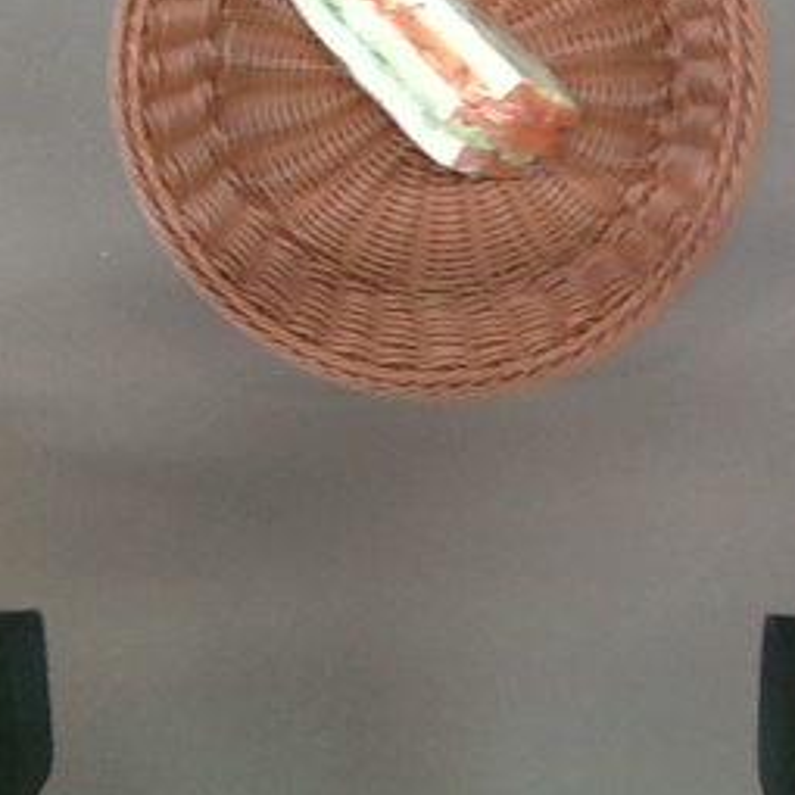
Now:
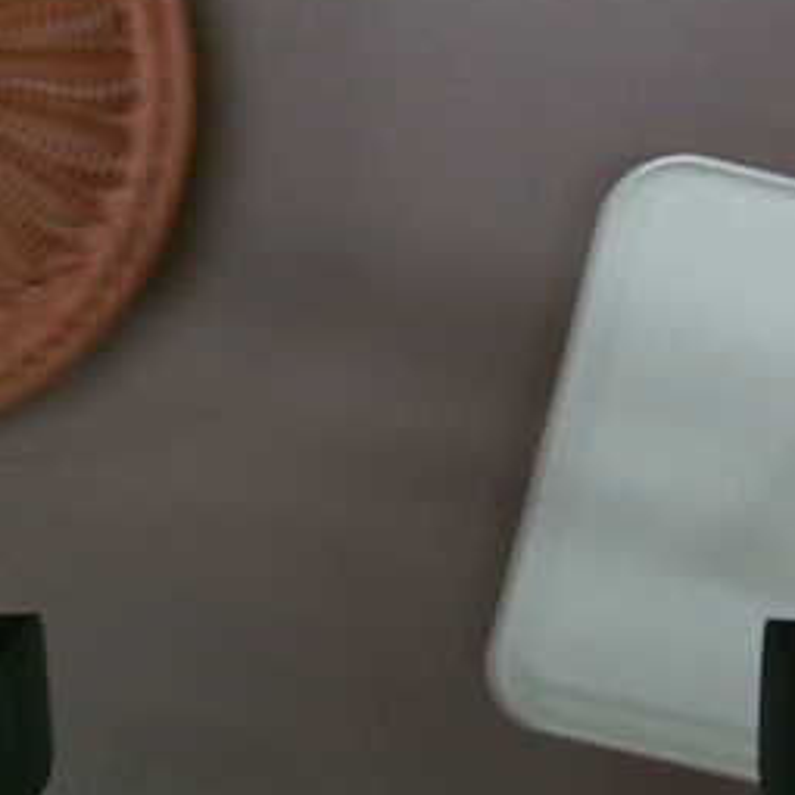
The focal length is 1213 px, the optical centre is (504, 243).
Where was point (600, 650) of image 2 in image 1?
out of view
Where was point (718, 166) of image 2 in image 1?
out of view
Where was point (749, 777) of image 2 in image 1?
out of view
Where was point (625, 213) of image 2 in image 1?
out of view
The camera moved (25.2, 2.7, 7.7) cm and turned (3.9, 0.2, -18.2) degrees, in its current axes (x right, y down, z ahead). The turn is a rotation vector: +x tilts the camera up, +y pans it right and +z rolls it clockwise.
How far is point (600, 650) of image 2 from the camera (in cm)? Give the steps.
Match in image 1: out of view, so can't triangulate
Depth ≈ 54.5 cm
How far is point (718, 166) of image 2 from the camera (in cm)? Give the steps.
Match in image 1: out of view, so can't triangulate
Depth ≈ 51.2 cm
